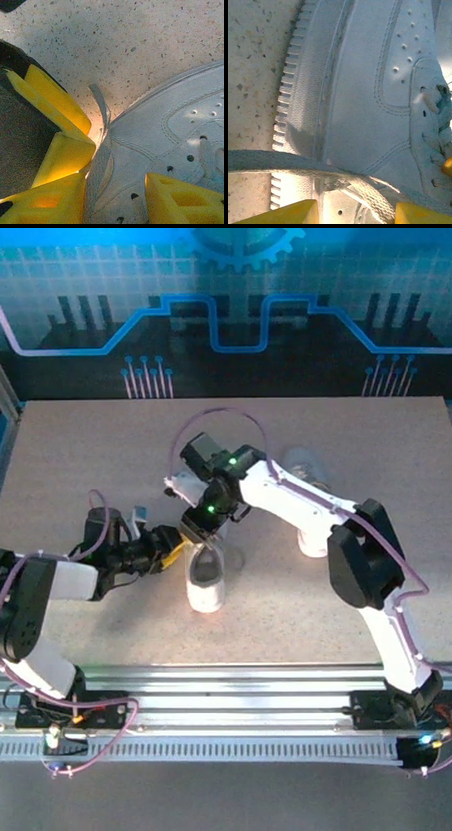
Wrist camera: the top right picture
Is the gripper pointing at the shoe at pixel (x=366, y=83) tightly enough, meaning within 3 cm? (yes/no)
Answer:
No.
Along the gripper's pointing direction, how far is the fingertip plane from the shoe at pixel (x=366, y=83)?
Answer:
3.4 cm.
